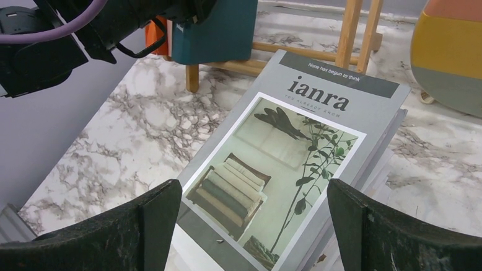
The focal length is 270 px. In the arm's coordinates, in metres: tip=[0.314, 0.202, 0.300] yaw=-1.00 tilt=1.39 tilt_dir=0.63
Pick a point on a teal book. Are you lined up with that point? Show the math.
Teal book: at (214, 40)
Going straight down, the gripper lands at: (287, 220)
Error right in the picture ≈ -0.117 m
Error up in the picture ≈ 0.318 m
Picture right, in the arm's axes = (cos(yaw), sin(yaw)) = (cos(-1.00), sin(-1.00)) = (0.540, -0.841)
Picture up, in the arm's axes = (-sin(yaw), cos(yaw)) = (0.841, 0.540)
Move = error right × picture right + error up × picture up = -0.117 × (0.540, -0.841) + 0.318 × (0.841, 0.540) = (0.204, 0.270) m
Goal = tip + move = (0.314, 0.202) + (0.204, 0.270) = (0.518, 0.472) m
Distance to move = √(0.204² + 0.270²) = 0.338 m
Lined up (within 0.02 m)? 0.338 ≥ 0.02, so no
